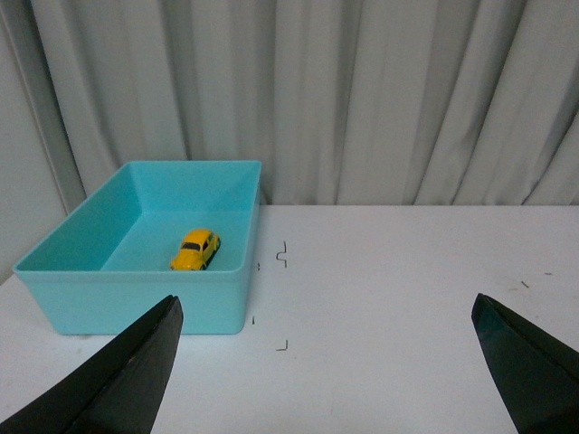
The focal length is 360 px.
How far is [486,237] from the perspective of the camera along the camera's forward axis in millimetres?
613

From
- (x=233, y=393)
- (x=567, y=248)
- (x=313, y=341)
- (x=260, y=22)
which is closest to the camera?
(x=233, y=393)

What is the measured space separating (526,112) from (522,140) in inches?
1.87

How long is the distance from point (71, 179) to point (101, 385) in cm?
66.7

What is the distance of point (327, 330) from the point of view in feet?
1.402

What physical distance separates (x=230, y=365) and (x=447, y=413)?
0.723 feet

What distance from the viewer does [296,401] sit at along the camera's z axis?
0.350 m

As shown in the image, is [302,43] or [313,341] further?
[302,43]

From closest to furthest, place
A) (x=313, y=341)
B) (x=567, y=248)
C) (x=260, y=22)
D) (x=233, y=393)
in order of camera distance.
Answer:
(x=233, y=393)
(x=313, y=341)
(x=260, y=22)
(x=567, y=248)

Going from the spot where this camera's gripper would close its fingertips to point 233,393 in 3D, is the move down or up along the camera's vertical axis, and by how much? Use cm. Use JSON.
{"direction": "down", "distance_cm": 14.9}

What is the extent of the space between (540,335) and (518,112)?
2.015ft

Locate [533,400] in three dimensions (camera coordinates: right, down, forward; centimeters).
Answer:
(5.4, 4.0, 8.0)

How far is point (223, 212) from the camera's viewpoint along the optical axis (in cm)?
65.3

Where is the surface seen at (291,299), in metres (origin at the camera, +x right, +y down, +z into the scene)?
(0.003, 0.100, 0.468)

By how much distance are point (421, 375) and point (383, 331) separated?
0.066 metres

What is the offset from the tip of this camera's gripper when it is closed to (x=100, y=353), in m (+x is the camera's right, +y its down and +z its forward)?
(-0.047, 0.005, -0.029)

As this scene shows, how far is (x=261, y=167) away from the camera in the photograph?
626 mm

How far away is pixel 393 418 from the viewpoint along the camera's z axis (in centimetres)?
33.9

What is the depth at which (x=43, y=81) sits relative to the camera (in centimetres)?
55.1

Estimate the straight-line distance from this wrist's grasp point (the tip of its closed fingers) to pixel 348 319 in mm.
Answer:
360

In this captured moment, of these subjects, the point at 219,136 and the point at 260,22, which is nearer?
the point at 260,22

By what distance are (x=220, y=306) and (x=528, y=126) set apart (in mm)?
562

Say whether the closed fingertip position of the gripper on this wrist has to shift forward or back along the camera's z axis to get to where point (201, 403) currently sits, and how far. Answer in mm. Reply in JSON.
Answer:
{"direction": "forward", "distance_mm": 245}

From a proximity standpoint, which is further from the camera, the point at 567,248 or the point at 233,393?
the point at 567,248

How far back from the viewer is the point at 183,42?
52.7 cm

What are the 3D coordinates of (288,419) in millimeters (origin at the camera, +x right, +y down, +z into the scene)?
(-1, 185, 336)

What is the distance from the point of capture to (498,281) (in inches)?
19.99
